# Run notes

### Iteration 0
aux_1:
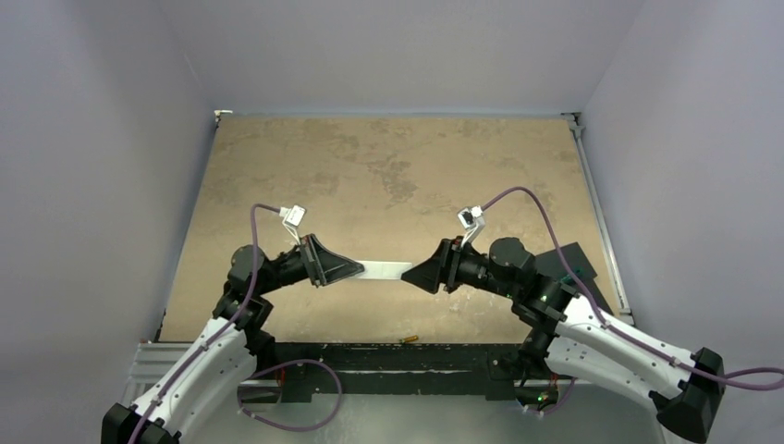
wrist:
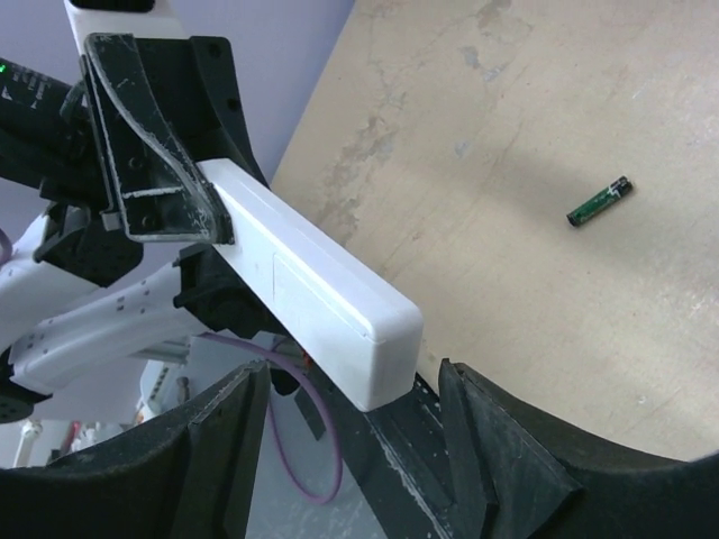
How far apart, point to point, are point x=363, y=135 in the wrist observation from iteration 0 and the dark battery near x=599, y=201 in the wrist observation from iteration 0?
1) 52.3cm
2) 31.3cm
2)

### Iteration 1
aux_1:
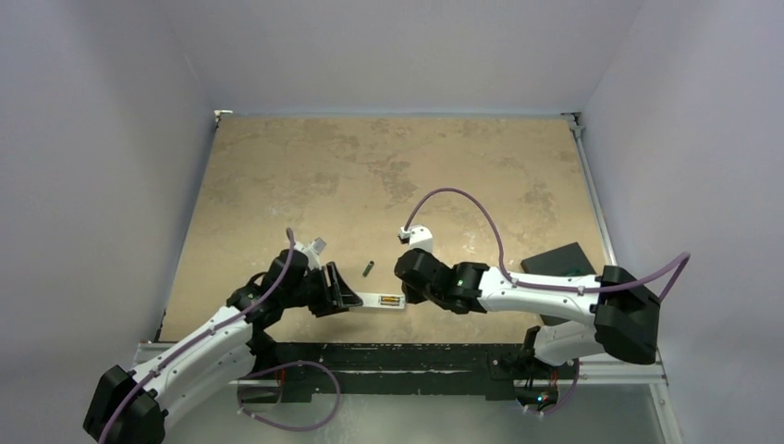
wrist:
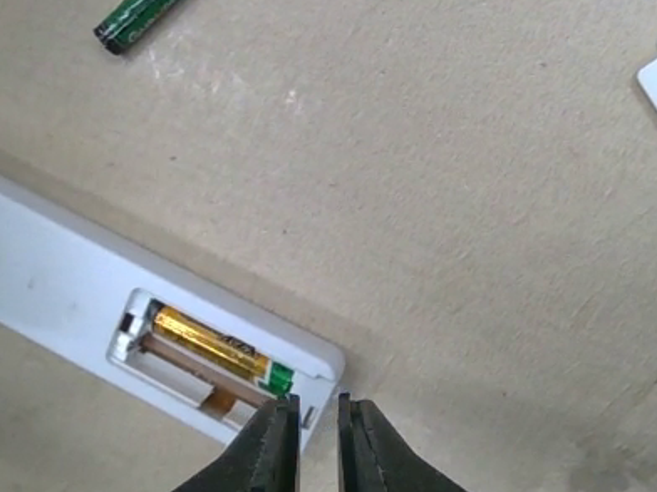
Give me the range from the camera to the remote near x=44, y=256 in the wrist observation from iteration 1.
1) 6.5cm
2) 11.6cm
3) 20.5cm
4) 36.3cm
3)
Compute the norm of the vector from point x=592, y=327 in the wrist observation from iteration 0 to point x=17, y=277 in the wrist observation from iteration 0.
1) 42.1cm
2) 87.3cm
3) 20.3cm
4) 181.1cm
1)
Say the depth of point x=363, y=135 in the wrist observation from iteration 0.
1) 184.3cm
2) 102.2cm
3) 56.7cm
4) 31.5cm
3)
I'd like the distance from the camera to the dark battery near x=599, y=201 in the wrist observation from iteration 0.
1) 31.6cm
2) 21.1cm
1)
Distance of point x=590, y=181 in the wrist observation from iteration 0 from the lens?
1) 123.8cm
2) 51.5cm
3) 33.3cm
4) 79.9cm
3)
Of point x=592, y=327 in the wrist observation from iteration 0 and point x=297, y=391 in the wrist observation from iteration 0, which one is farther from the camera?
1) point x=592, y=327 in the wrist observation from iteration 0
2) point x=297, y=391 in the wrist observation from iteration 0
2)
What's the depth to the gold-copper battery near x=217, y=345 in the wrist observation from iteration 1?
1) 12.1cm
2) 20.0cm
2)
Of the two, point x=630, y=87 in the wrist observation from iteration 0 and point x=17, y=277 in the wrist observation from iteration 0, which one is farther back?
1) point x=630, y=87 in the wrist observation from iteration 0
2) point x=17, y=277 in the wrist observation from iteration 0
2)
